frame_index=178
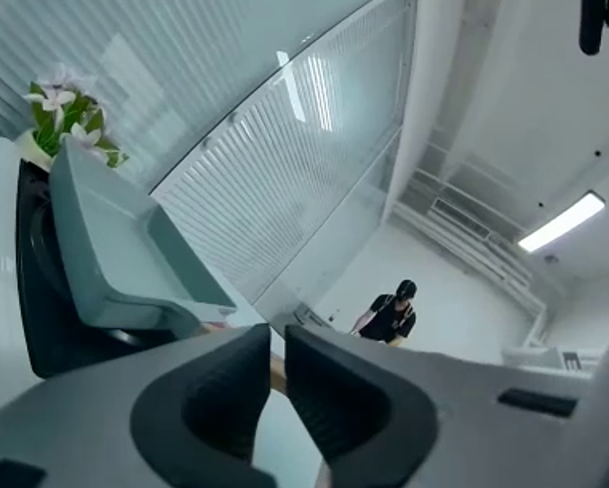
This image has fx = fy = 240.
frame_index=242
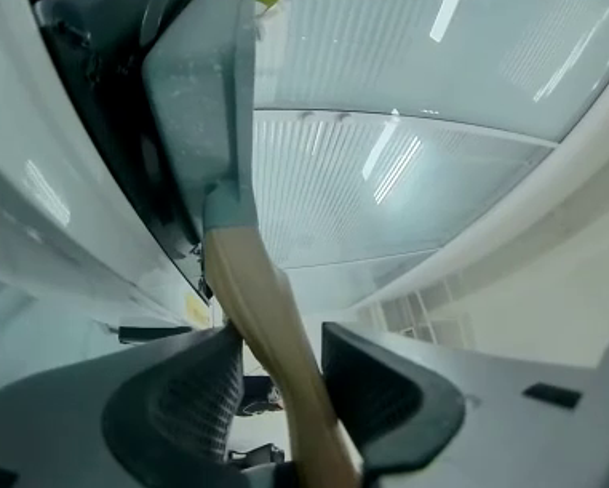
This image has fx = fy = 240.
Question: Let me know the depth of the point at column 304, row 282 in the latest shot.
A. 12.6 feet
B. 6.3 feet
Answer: B

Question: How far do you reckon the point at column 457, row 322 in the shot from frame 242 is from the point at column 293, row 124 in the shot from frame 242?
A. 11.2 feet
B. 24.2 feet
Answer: A

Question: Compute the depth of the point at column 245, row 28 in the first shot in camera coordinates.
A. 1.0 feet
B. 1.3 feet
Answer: B

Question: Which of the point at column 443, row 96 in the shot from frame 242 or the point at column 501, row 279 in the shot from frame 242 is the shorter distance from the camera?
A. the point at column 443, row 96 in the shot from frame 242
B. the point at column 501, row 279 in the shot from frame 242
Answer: A

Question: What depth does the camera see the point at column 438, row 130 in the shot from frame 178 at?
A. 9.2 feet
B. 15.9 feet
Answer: A

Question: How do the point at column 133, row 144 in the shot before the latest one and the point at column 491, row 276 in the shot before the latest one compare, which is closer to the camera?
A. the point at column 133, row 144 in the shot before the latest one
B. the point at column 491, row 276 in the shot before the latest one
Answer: A

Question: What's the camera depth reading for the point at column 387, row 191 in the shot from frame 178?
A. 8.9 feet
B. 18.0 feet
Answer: A

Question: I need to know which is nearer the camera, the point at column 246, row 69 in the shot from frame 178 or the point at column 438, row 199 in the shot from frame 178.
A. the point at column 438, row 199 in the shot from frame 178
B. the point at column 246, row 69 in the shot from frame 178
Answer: B

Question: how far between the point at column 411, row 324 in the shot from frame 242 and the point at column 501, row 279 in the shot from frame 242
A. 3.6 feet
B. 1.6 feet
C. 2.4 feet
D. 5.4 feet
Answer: D

